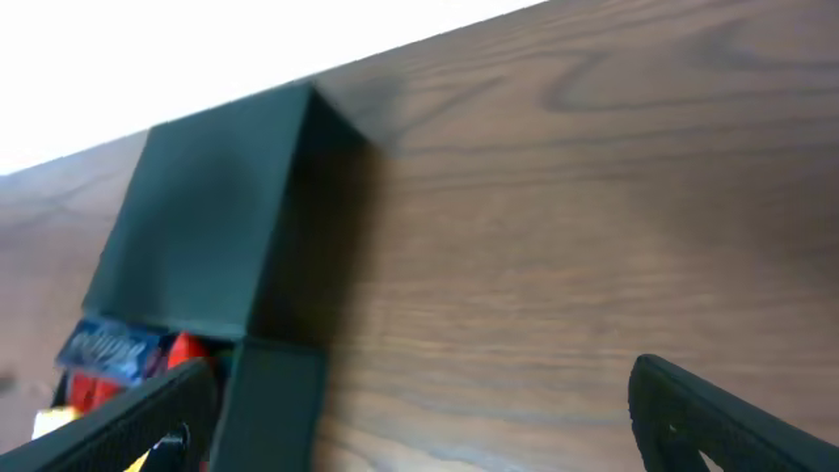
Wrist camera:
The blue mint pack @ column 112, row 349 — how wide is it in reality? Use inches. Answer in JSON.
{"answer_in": 1.6}
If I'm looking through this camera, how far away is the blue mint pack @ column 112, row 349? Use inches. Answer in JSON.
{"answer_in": 11.9}
